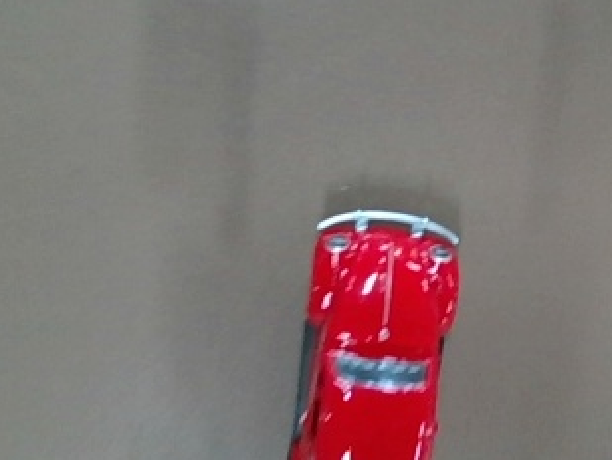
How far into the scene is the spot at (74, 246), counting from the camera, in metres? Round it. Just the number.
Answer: 0.24
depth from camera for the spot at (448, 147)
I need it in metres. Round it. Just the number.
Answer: 0.24
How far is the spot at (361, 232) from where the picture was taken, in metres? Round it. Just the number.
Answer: 0.23
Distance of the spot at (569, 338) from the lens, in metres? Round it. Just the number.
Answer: 0.25
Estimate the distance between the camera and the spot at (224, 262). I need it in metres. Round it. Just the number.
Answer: 0.24
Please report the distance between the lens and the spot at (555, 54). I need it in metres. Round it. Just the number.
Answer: 0.24
